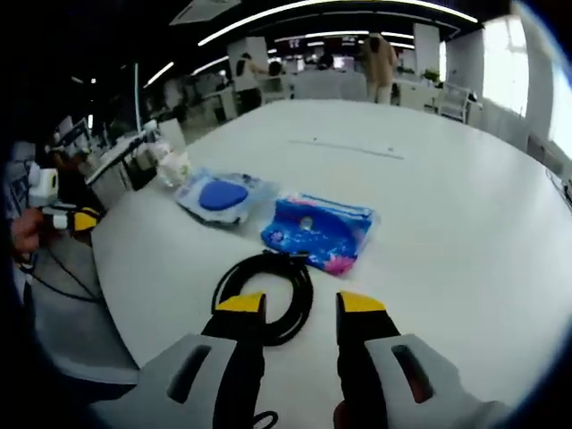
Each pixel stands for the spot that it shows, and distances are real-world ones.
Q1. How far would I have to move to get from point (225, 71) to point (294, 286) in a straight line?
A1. 4828 mm.

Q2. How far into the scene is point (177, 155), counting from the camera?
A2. 369 mm.

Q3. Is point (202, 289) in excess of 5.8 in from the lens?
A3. Yep.

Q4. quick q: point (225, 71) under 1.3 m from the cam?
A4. Nope.

